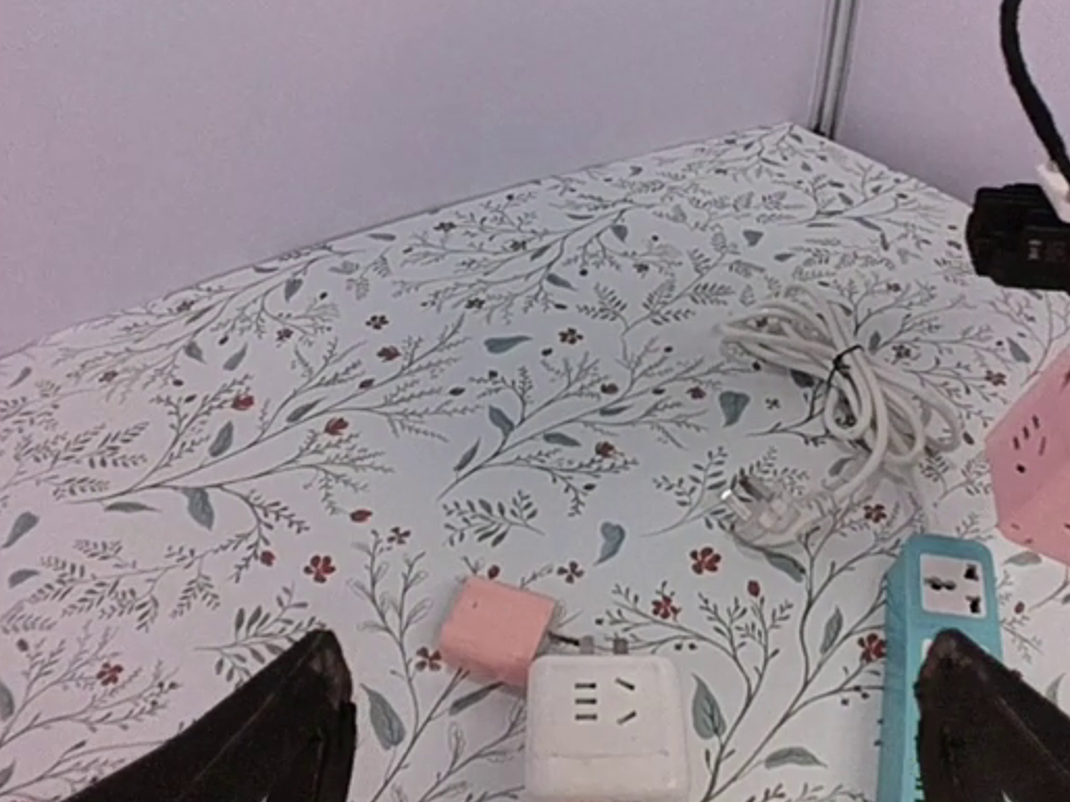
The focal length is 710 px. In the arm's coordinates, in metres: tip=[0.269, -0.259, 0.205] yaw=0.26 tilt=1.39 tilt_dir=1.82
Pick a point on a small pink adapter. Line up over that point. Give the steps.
Small pink adapter: at (496, 628)
Going straight down, the gripper lands: below the image
Gap right in the image ≈ -0.045 m
Gap up in the image ≈ 0.108 m
Image right, in the arm's axes = (cos(yaw), sin(yaw)) = (cos(0.26), sin(0.26)) = (0.966, 0.257)
Image up, in the arm's axes = (-sin(yaw), cos(yaw)) = (-0.257, 0.966)
Move = gap right × image right + gap up × image up = -0.045 × (0.966, 0.257) + 0.108 × (-0.257, 0.966) = (-0.071, 0.093) m
Target = tip + move = (0.269, -0.259) + (-0.071, 0.093) = (0.198, -0.166) m
Distance to move = √((-0.071)² + 0.093²) = 0.117 m
Lined up before moving (within 0.02 m)? 0.117 ≥ 0.02, so no
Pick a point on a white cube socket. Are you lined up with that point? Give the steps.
White cube socket: at (604, 732)
Going straight down, the gripper lands: below the image
Gap right in the image ≈ 0.002 m
Gap up in the image ≈ 0.050 m
Image right, in the arm's axes = (cos(yaw), sin(yaw)) = (cos(0.26), sin(0.26)) = (0.966, 0.257)
Image up, in the arm's axes = (-sin(yaw), cos(yaw)) = (-0.257, 0.966)
Move = gap right × image right + gap up × image up = 0.002 × (0.966, 0.257) + 0.050 × (-0.257, 0.966) = (-0.011, 0.049) m
Target = tip + move = (0.269, -0.259) + (-0.011, 0.049) = (0.258, -0.210) m
Distance to move = √((-0.011)² + 0.049²) = 0.050 m
Lined up (within 0.02 m)? 0.050 ≥ 0.02, so no
